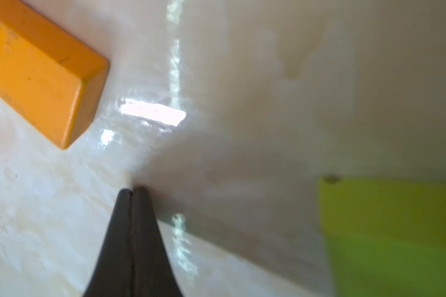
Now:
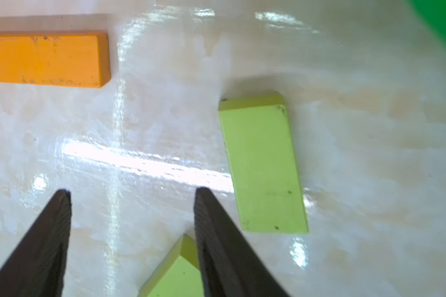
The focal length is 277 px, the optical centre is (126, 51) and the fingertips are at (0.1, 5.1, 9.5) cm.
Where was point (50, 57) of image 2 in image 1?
[1, 59]
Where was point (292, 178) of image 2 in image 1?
out of view
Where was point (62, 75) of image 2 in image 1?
[22, 105]
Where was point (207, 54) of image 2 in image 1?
[287, 73]
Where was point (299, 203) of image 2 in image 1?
out of view
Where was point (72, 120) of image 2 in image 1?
[55, 160]
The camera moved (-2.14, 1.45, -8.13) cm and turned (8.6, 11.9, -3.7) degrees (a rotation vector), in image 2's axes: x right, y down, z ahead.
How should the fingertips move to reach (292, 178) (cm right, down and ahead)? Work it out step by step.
In image 1: out of view, so can't triangulate
Depth by eye ≈ 13.0 cm
Right of the camera ≈ 7.8 cm
Down from the camera ≈ 5.6 cm
Offset = (right, down, depth) - fingertips = (7.8, 5.6, 13.0) - (0.1, 5.1, 9.5) = (7.7, 0.5, 3.5) cm
Between the fingers? no
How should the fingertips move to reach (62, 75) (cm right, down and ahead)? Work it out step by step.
In image 1: (22, 105)
Lens distortion: small
Corrected for the turn = (22, 105) rotated by (-8.6, -11.9, 3.7) degrees = (-62, 149)
Parallax in x = -62 - 62 = -124 px
Pixels from centre = -62 - 126 = -188 px
Depth = (focal length * move right - pixels from centre * move ahead) / parallax = (277 * (-2.14) - (-188) * (-8.13)) / (-124) = (-592.78 - 1528.44) / (-124) = -2121.22 / (-124) = 17.1 cm
Right of the camera = (x - centre x) * depth / focal length = (62 - 126) * 17.1 / 277 = -4.0 cm
Down from the camera = (y - centre y) * depth / focal length = (75 - 51) * 17.1 / 277 = 1.5 cm
Offset = (right, down, depth) - fingertips = (-4.0, 1.5, 17.1) - (0.1, 5.1, 9.5) = (-4.1, -3.6, 7.6) cm
Between the fingers? no
